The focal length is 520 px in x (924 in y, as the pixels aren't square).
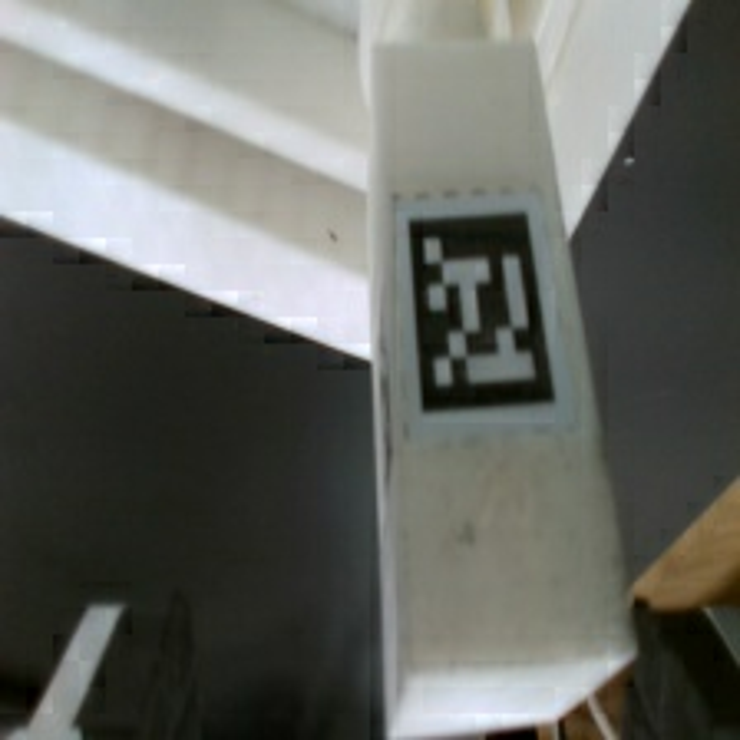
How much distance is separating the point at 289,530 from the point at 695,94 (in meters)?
0.205

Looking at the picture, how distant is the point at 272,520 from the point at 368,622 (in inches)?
3.37

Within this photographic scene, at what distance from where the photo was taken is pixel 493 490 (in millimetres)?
78

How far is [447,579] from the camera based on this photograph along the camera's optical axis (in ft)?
0.243

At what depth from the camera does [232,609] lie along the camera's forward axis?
1.037 ft

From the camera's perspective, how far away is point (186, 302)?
7.71 inches

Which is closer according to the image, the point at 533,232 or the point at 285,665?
the point at 533,232

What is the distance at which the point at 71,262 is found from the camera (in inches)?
7.41

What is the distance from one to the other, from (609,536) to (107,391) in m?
0.207

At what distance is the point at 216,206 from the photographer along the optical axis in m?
0.145

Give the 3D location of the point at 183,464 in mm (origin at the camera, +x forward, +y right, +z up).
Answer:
(246, -90, -26)

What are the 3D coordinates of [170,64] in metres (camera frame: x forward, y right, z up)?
(0.124, -0.049, 0.040)

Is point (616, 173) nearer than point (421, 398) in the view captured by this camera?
No

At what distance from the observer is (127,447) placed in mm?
241

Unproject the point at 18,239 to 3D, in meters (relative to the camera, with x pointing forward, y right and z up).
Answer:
(0.183, -0.125, 0.025)

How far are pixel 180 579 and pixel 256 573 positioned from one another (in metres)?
0.045

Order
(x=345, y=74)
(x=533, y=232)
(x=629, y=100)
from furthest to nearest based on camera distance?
(x=345, y=74)
(x=629, y=100)
(x=533, y=232)

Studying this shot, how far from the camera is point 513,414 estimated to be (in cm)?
8.2

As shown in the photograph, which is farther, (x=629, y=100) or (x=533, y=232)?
(x=629, y=100)

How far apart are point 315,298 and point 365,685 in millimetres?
252

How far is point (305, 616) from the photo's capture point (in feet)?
1.046

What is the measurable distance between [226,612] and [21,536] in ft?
0.364

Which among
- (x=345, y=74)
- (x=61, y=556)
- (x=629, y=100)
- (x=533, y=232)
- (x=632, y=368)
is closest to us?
(x=533, y=232)
